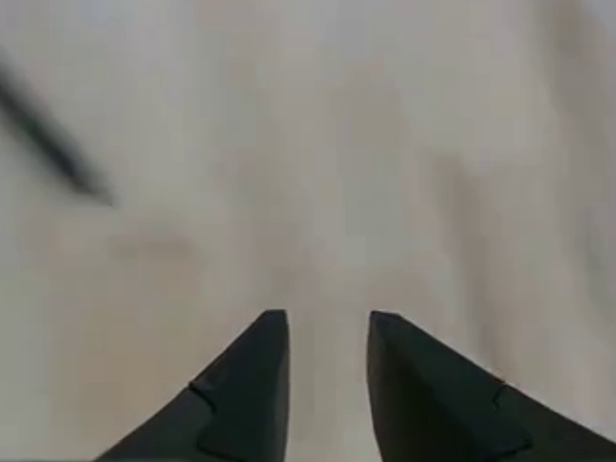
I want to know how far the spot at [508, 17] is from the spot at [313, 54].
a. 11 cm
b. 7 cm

b.

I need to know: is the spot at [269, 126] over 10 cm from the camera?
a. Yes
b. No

a.

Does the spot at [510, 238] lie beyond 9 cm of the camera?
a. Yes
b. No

a.

